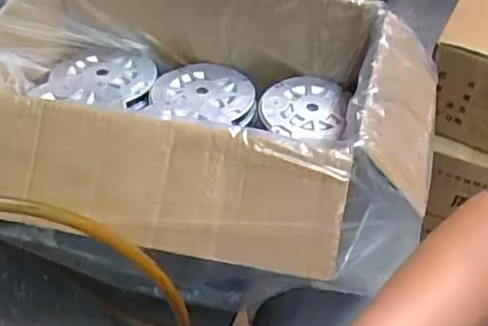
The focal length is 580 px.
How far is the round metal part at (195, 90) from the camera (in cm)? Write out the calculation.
Opposite edges: (151, 89), (256, 103)
Real size ≈ 14.3 cm
Size in the image = √((256 - 151)² + (103 - 89)²) = 106 px
Distance = focal length · real size / size in the image = 580 · 14.3 / 106 = 78.2 cm
